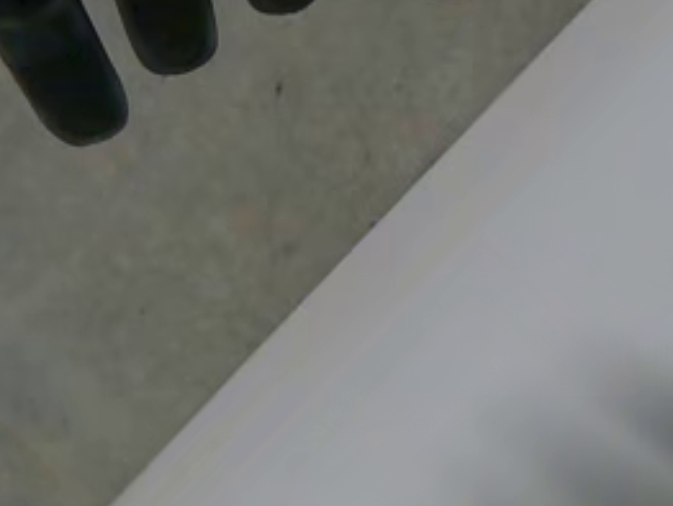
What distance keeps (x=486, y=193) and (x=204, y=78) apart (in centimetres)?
18.6

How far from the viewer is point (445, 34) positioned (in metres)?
0.642

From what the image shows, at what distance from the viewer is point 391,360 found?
1.597 feet

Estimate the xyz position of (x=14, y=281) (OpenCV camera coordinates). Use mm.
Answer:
(-186, 18, 622)

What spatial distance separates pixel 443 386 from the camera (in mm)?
434

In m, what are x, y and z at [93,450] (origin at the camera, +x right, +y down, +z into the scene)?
(-0.150, 0.125, 0.645)

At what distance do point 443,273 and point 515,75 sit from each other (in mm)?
191

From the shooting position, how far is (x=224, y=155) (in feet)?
2.067

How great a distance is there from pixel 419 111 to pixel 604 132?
17.3 cm

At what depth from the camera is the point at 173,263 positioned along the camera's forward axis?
635mm

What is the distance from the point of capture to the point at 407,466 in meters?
0.410

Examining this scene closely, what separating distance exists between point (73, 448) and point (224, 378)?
10.2 centimetres

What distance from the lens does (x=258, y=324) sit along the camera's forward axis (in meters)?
0.649

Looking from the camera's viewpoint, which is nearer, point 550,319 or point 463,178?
point 550,319

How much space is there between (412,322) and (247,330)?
0.175m

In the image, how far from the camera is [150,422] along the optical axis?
647 millimetres

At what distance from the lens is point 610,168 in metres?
0.464

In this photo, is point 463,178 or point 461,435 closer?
point 461,435

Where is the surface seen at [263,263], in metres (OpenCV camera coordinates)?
(-0.044, 0.008, 0.644)

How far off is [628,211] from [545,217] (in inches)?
2.37
